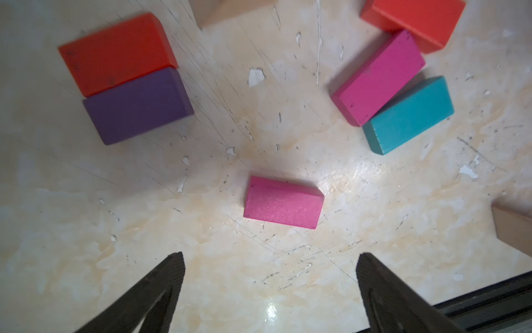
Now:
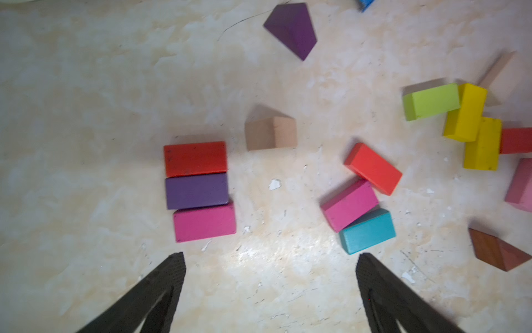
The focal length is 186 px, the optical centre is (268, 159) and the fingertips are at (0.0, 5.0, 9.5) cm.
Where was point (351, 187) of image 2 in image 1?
[376, 52]
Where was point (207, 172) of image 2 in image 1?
[141, 73]
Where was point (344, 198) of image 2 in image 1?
[367, 69]
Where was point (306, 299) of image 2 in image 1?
[330, 224]
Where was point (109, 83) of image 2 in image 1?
out of view
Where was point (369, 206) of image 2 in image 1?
[409, 74]
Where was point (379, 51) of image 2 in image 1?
out of view
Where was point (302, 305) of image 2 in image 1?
[325, 232]
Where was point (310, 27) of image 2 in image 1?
out of view
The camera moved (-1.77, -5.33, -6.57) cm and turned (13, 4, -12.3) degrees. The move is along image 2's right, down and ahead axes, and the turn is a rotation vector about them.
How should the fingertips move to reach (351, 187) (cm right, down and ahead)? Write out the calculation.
Match in image 1: (376, 52)
Lens distortion: small, but non-square pixels can throw off triangulation
Estimated depth ≈ 21.9 cm
Right of the camera ≈ 9.8 cm
Down from the camera ≈ 3.1 cm
From the fingertips = (right, down, depth) − fingertips = (9.8, 3.1, 21.9) − (0.0, 5.0, 9.5) = (9.8, -1.9, 12.4) cm
Between the fingers? no
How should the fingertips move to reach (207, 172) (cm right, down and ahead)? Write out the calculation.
Match in image 1: (141, 73)
Lens distortion: small
With the camera's turn undone = (141, 73) rotated by (-13, -4, 12.3) degrees = (150, 93)
Disparity in y = 93 − 172 = -79 px
Pixels from centre = 93 − 159 = -66 px
Depth = (focal length × move down − pixels from centre × move ahead) / disparity = (186 × (-5.33) − (-66) × (-6.57)) / (-79) = (-991.38 − 433.62) / (-79) = -1425 / (-79) = 18.0 cm
Right of the camera ≈ -5.9 cm
Down from the camera ≈ 1.1 cm
From the fingertips = (right, down, depth) − fingertips = (-5.9, 1.1, 18.0) − (0.0, 5.0, 9.5) = (-5.9, -3.9, 8.5) cm
Between the fingers? no
